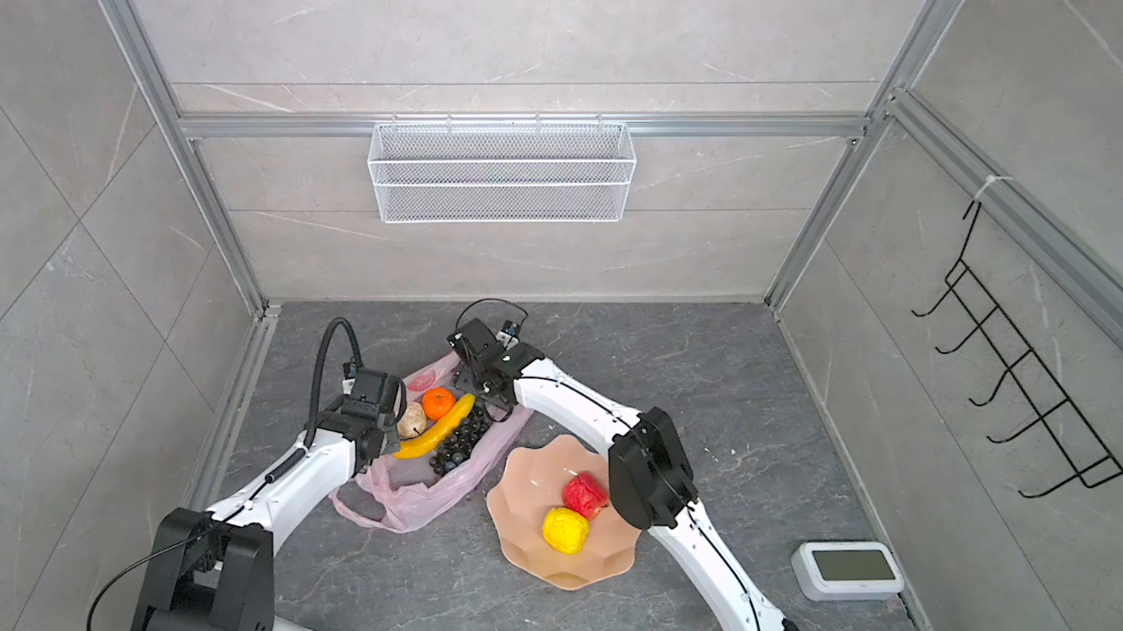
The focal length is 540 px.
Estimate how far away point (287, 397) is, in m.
1.079
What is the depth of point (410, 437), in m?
0.973
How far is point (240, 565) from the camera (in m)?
0.433
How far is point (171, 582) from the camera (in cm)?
43.9
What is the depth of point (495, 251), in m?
1.164
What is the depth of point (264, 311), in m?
1.250
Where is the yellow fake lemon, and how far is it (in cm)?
(562, 527), 83.8 cm
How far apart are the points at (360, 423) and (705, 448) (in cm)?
65.6
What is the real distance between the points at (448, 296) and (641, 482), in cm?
74.4
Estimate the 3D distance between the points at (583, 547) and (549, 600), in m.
0.096
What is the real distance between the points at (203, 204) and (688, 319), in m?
1.021
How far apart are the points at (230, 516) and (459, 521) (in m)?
0.495
